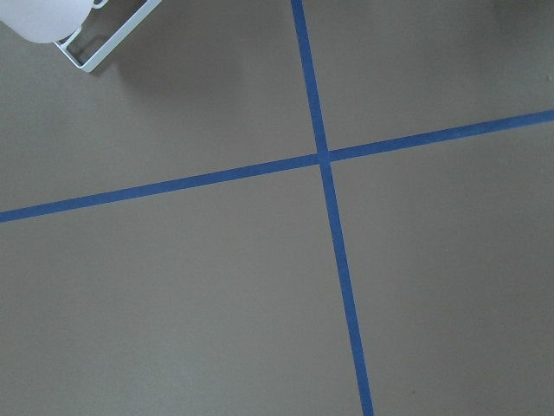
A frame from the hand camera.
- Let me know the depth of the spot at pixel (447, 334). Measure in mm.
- 369 millimetres.
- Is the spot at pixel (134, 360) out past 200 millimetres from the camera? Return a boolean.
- True
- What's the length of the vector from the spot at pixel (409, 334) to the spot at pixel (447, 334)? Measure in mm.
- 34 millimetres.
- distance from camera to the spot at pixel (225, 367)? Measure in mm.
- 386 millimetres.
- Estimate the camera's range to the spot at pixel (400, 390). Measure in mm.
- 375 millimetres.
